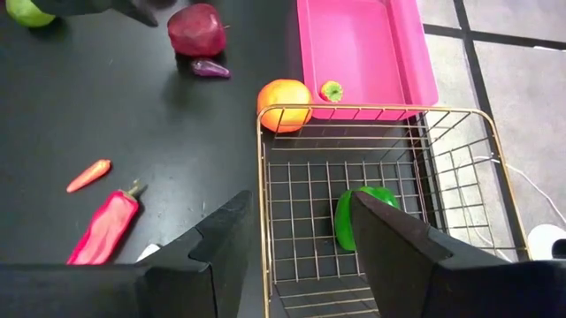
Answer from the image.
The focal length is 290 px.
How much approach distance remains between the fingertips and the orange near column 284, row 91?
27.5 cm
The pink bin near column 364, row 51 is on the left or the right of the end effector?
right
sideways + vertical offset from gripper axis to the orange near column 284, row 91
left 0.8 cm / up 0.5 cm
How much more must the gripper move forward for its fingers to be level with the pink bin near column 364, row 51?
42.7 cm
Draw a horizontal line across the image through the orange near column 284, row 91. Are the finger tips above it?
no
